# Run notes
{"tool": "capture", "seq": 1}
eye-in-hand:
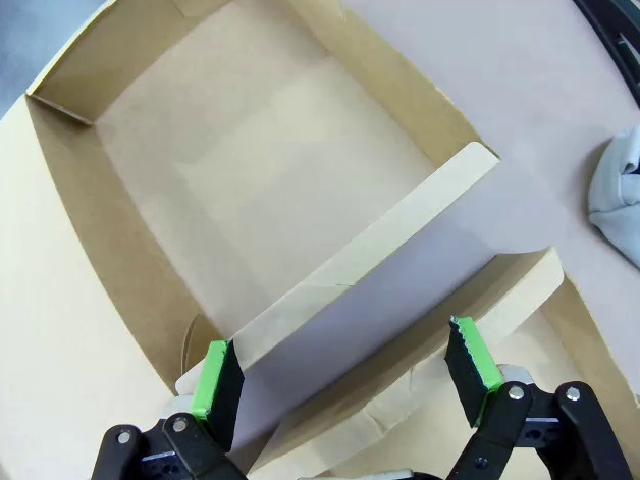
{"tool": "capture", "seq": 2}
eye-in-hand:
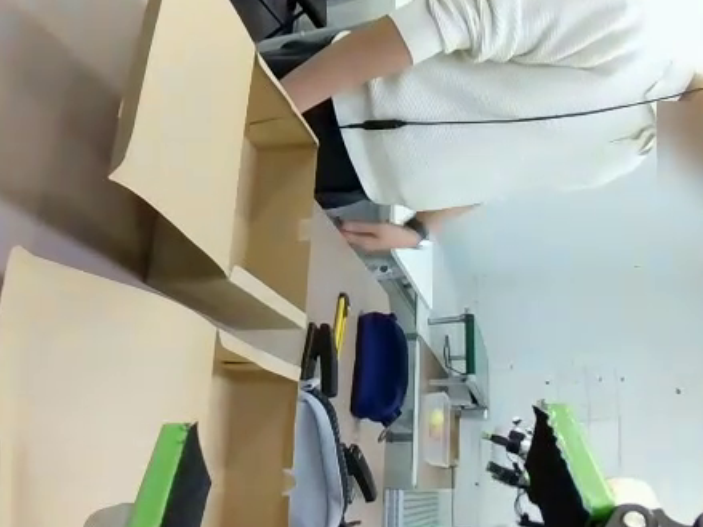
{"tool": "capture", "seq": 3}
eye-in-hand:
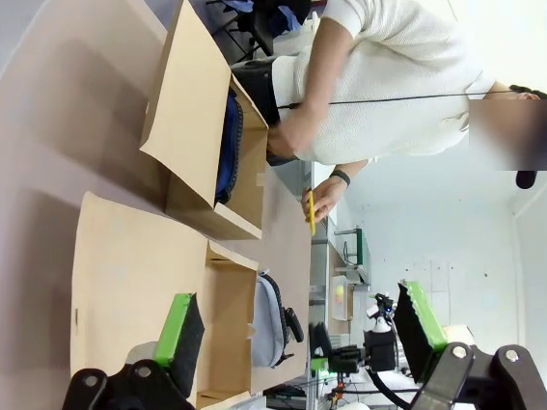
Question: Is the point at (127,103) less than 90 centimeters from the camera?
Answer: Yes.

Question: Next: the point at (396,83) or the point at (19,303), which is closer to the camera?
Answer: The point at (19,303).

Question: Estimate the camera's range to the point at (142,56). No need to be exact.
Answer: Approximately 56 centimeters.

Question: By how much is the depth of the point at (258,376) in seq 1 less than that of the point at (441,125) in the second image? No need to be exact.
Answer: 69 centimeters.

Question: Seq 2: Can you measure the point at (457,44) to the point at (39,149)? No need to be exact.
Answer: Approximately 62 centimeters.

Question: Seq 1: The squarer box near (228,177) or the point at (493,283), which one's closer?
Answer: The point at (493,283).

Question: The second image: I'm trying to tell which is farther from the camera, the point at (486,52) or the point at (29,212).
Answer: The point at (486,52).

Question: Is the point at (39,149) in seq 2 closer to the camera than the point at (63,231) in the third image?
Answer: No.

